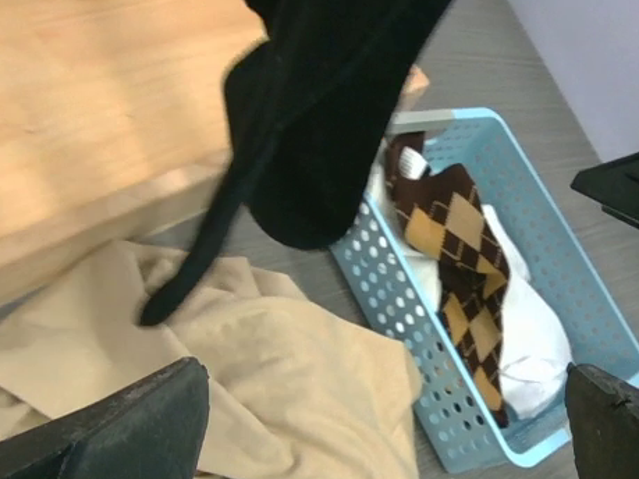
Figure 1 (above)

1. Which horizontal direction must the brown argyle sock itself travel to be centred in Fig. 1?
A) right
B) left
B
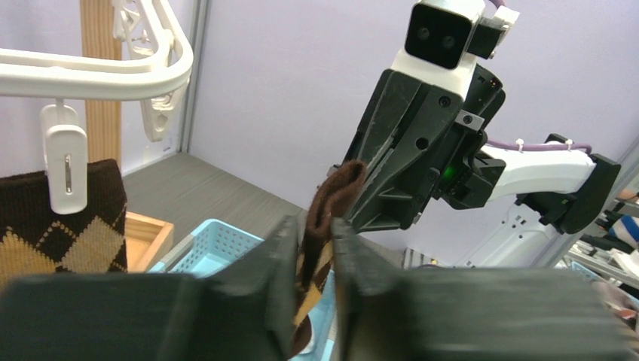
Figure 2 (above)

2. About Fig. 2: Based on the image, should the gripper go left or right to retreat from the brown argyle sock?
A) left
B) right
B
